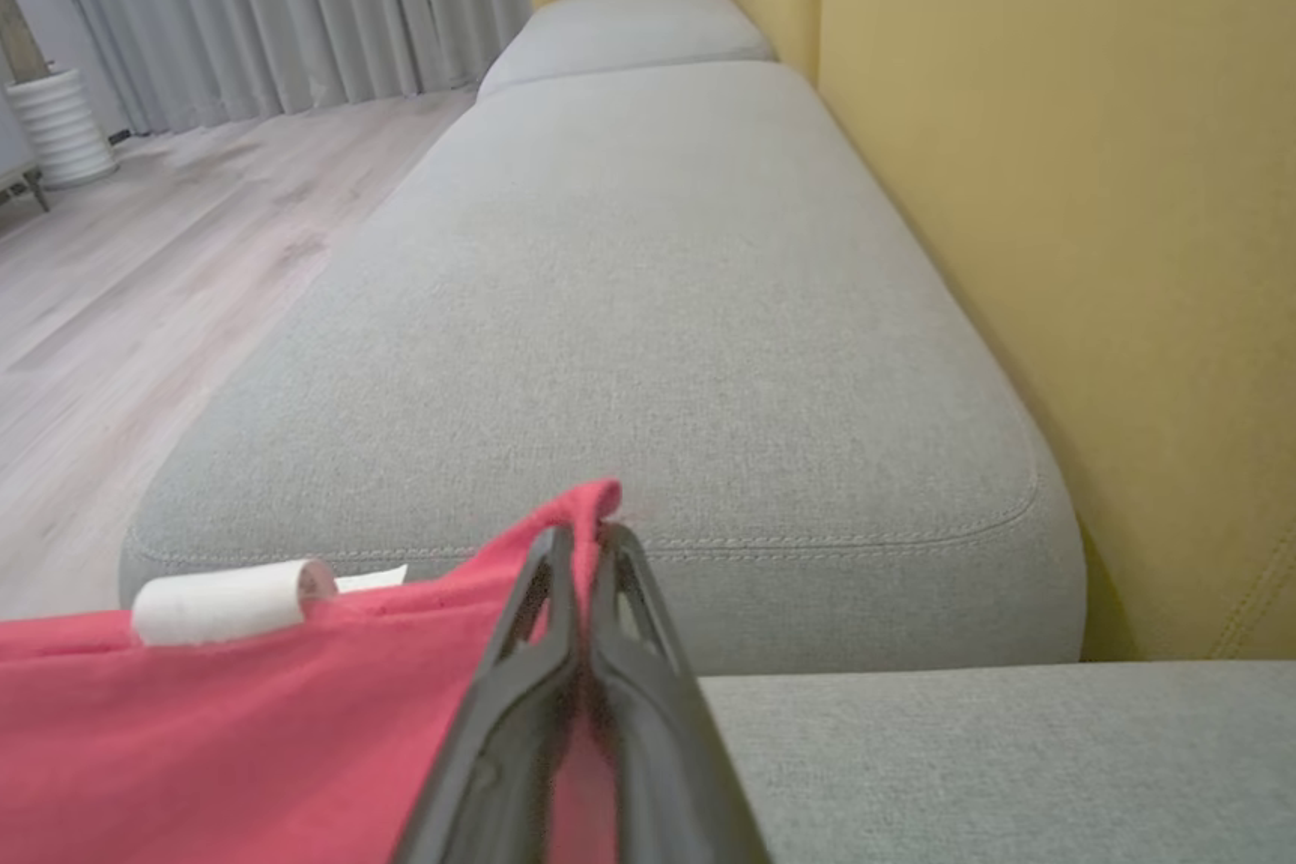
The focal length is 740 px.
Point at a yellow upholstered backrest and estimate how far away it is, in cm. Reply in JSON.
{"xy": [1179, 89], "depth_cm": 33.7}
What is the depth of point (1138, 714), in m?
0.24
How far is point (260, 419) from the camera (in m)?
0.47
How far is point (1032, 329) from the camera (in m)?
0.48
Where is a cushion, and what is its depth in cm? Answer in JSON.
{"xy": [671, 21], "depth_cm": 145.8}
